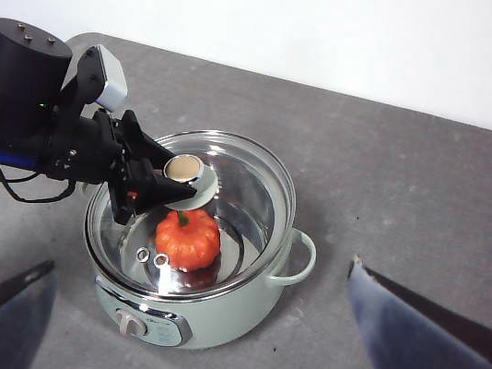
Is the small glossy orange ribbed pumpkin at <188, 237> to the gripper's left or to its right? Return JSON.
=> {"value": "left"}
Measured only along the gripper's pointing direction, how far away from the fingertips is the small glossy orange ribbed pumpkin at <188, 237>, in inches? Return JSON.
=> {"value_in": 12.9}
